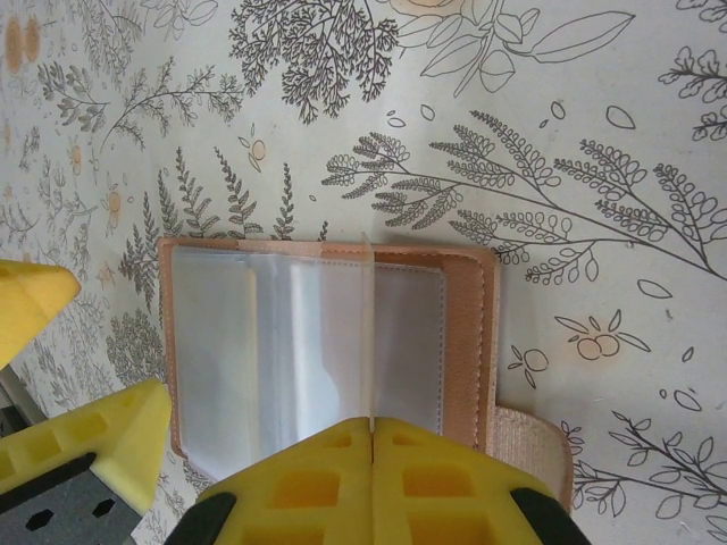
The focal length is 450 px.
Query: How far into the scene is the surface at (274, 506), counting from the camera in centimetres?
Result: Its depth is about 6 cm.
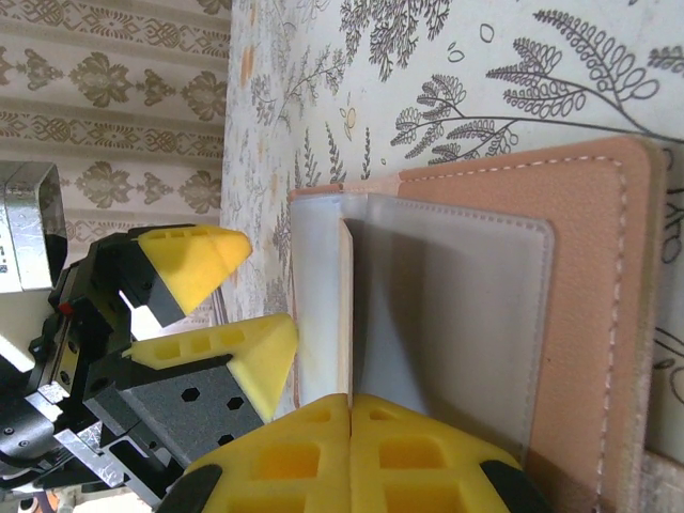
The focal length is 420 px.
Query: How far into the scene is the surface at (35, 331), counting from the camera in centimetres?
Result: Its depth is about 17 cm.
